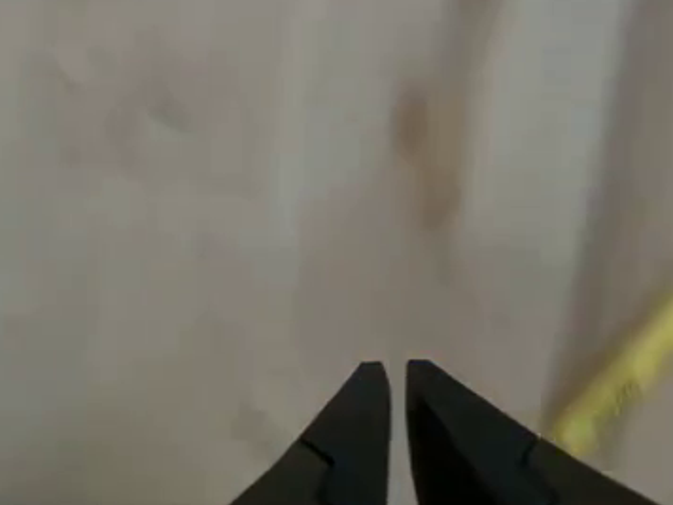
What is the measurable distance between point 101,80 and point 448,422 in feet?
0.536

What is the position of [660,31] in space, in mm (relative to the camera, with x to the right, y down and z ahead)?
(99, -68, 188)

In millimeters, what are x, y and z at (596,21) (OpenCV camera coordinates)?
(79, -70, 188)

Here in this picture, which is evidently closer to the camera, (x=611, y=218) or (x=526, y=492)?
(x=526, y=492)

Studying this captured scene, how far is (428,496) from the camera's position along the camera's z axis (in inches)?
3.45

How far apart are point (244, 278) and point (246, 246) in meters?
0.010

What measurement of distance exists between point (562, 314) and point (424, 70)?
8.9cm

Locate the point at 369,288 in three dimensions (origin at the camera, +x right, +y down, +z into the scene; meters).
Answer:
(0.011, 0.012, 0.198)

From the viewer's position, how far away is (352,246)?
0.197 metres

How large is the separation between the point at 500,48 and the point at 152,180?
0.382ft

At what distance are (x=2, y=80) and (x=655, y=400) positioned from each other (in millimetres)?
235

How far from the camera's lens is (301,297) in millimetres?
199

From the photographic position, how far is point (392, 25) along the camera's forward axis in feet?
0.623

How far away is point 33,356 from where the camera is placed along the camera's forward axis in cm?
20.3

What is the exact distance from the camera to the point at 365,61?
19.1 centimetres

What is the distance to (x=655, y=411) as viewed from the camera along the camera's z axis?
20.0 cm

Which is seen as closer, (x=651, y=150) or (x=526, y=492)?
(x=526, y=492)

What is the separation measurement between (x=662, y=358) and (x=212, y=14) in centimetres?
18.1

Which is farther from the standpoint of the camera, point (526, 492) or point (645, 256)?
point (645, 256)

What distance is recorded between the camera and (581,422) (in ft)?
0.660

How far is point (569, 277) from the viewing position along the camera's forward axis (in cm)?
19.6
